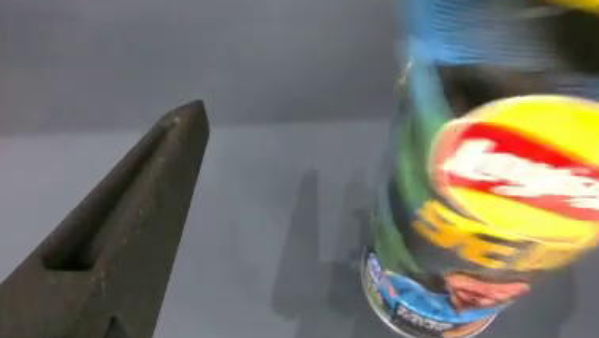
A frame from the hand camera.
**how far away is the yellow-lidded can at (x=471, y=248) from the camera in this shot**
approx. 11 centimeters

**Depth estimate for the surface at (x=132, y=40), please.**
approx. 33 centimeters

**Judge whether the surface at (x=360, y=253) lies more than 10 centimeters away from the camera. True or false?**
true

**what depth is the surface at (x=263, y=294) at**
approx. 24 centimeters

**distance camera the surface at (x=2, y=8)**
approx. 36 centimeters

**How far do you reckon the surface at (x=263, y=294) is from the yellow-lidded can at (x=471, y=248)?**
approx. 15 centimeters

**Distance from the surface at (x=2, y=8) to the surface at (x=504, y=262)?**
approx. 36 centimeters

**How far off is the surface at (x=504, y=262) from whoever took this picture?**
approx. 11 centimeters

